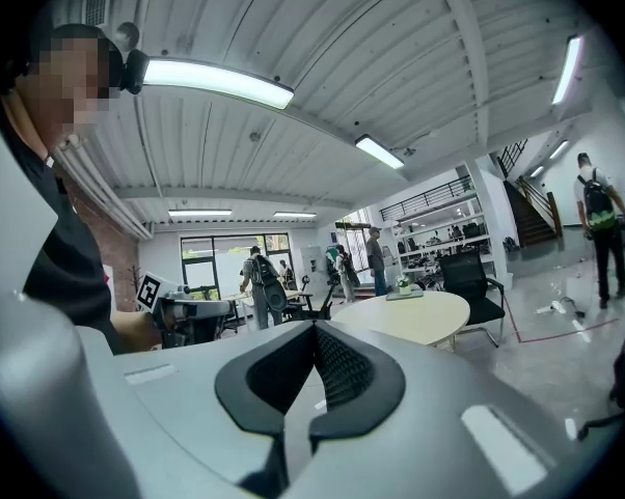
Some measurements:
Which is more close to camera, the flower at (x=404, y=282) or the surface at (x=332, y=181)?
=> the flower at (x=404, y=282)
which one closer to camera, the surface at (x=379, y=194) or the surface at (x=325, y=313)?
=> the surface at (x=325, y=313)
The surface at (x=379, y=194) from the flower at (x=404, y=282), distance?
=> about 11.5 feet
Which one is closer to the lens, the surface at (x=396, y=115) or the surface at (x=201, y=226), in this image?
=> the surface at (x=396, y=115)
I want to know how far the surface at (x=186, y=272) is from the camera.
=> about 12.1 feet
